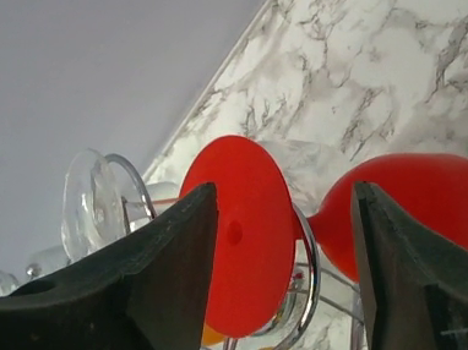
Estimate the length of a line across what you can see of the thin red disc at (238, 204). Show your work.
Real size ≈ 7.1 cm
Edge pixels: (225, 136), (262, 326)
Size in the image = sqrt((262 - 225)^2 + (326 - 136)^2) = 194 px
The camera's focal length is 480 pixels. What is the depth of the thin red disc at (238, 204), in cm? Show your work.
Distance = focal length * real size / size in the image = 480 * 7.1 / 194 = 17.6 cm
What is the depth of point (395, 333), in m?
0.08
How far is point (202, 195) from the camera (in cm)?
13.0
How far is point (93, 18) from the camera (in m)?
0.51
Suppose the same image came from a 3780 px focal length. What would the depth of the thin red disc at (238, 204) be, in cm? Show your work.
Distance = focal length * real size / size in the image = 3780 * 7.1 / 194 = 138.3 cm
